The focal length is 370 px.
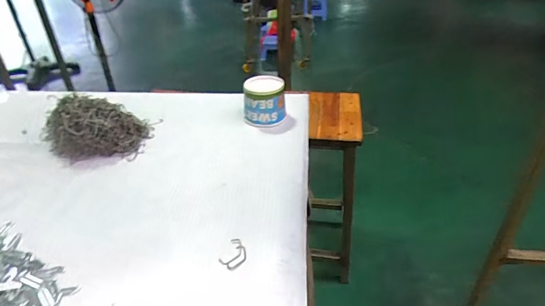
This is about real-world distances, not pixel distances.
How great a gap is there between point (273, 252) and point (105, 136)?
1.245ft

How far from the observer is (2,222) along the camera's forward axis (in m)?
0.54

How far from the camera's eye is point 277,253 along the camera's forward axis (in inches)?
18.47

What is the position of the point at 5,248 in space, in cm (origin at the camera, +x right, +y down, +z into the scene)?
(-35.4, 12.7, 49.1)

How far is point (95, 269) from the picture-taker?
1.527ft

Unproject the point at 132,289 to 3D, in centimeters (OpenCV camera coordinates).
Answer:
(-16.6, 16.1, 43.8)

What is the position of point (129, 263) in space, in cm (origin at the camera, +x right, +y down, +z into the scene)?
(-18.1, 14.0, 46.9)

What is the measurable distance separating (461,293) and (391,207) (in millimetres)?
385

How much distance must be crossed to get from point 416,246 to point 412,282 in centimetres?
13.6

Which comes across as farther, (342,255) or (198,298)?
(342,255)

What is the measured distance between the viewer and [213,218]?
1.736ft

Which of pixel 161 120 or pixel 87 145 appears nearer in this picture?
pixel 87 145

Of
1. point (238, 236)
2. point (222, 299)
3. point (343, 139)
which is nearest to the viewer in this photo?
point (222, 299)

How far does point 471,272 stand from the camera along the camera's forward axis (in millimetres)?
1385

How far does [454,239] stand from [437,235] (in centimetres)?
7.2

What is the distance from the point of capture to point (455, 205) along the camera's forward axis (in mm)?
1550

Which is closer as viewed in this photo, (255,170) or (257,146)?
(255,170)

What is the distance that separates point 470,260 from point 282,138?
1.12 metres

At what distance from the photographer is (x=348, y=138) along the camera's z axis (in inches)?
39.63

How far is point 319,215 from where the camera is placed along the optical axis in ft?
4.97

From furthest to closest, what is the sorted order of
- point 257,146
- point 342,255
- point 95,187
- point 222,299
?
point 342,255 → point 257,146 → point 95,187 → point 222,299

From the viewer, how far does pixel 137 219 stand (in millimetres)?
536

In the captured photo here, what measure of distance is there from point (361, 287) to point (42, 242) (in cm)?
109.6
